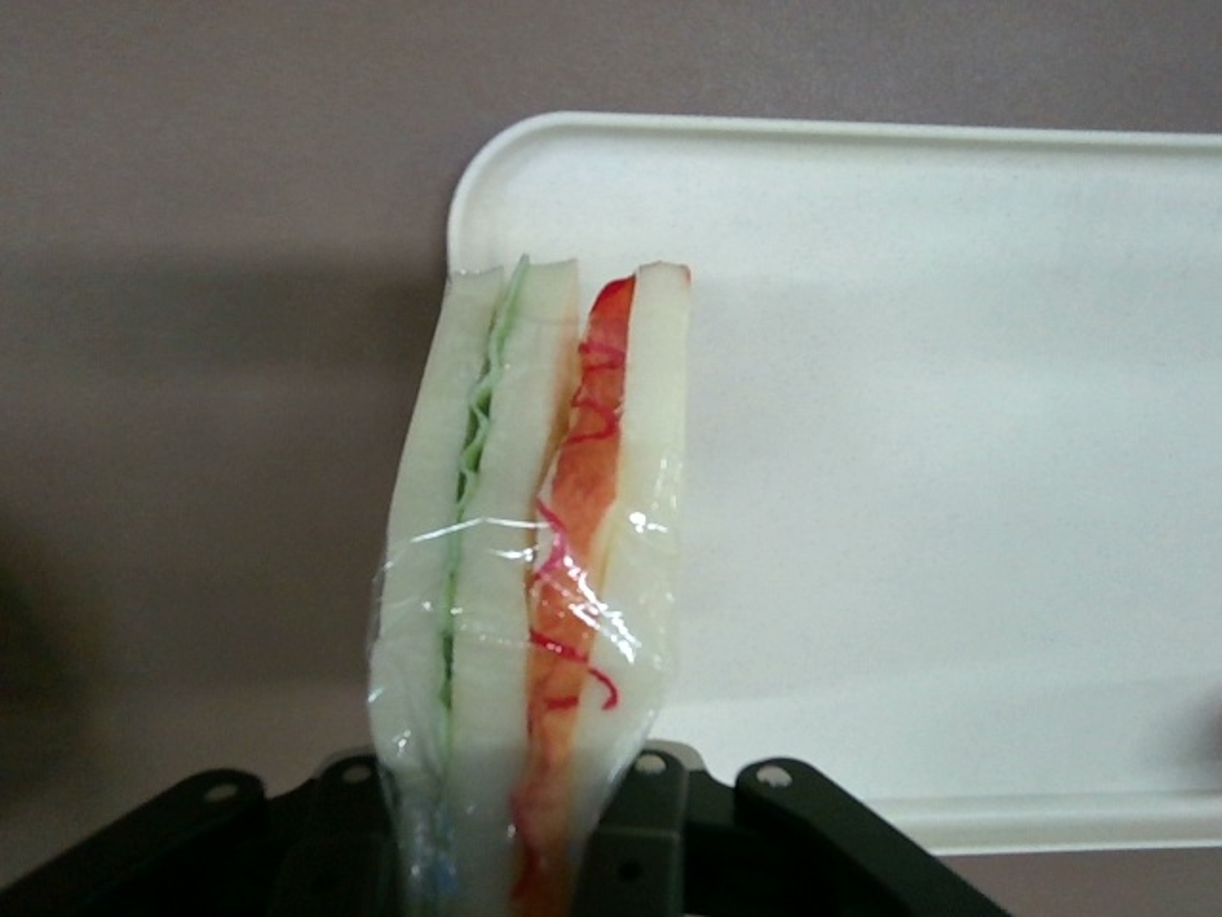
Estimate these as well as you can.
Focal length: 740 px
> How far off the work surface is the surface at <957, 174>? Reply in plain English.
It's 0.0 cm up.
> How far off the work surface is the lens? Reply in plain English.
It's 23.3 cm up.
